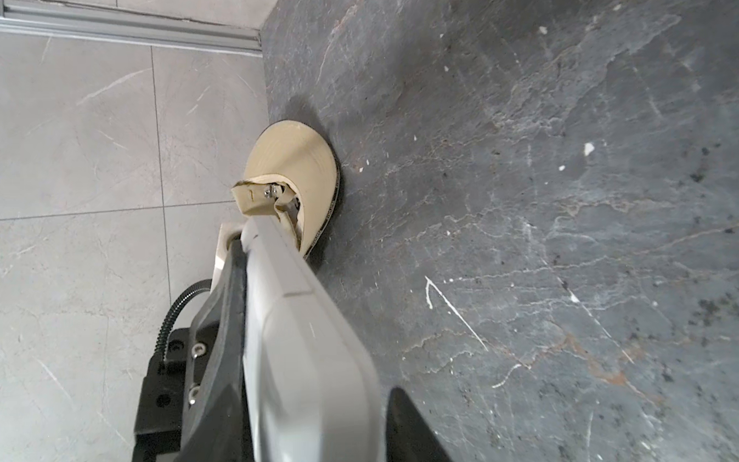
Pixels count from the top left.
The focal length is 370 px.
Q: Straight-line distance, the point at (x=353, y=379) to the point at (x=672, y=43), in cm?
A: That's roughly 20.5 cm.
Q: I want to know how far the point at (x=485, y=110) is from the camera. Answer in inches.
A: 10.2 in, roughly.
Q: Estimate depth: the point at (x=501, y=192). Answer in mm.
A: Roughly 259 mm from the viewpoint.
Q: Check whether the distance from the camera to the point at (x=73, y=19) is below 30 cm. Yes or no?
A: No
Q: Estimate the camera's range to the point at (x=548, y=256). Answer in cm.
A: Estimated at 23.9 cm.
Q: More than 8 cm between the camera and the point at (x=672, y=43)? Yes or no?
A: Yes
